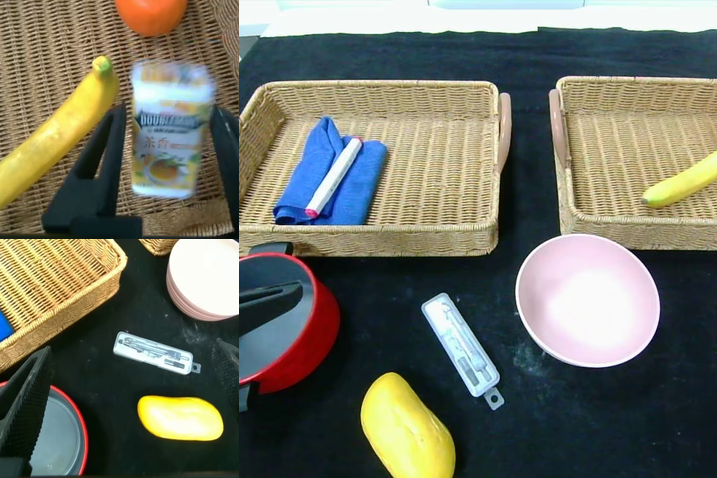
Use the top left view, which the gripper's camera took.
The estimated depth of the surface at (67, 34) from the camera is 26.1 cm.
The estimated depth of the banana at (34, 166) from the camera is 20.2 cm.
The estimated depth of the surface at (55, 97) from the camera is 25.0 cm.
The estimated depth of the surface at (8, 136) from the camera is 25.0 cm.
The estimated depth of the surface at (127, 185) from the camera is 22.6 cm.
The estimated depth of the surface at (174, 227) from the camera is 19.1 cm.
